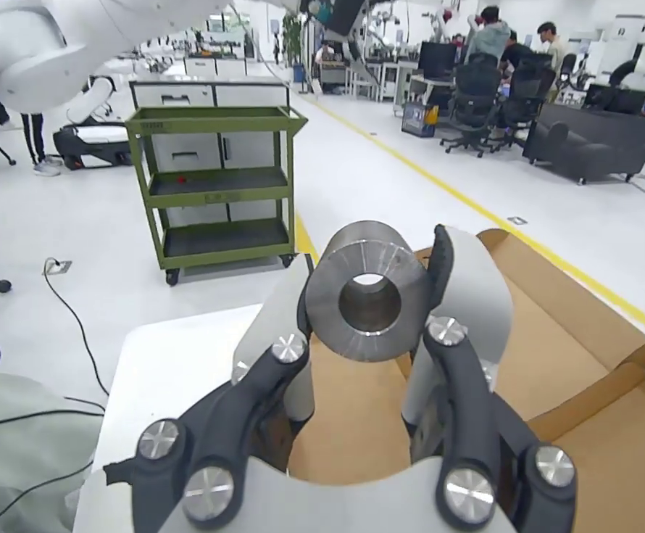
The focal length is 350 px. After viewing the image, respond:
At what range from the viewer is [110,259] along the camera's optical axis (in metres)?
1.99

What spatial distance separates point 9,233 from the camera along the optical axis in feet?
7.33

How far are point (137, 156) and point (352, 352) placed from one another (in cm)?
165.5

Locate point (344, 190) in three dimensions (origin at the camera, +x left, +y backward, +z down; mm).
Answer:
(-157, -2771, -612)

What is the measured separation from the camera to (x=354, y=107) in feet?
18.36

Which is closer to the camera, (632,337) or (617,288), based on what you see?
(632,337)

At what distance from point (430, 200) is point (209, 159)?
1635mm

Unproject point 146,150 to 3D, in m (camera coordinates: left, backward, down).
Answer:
(0.831, -1.669, -0.545)

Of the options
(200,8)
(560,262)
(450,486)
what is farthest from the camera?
(560,262)

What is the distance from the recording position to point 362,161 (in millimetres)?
3390

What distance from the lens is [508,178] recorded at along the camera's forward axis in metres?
3.11

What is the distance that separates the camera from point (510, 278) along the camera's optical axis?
1.792ft

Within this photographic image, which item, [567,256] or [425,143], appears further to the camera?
[425,143]

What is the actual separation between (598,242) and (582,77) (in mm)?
2264

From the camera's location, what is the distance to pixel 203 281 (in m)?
1.83

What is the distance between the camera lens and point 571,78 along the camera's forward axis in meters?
3.31

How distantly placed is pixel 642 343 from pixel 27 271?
247.5cm
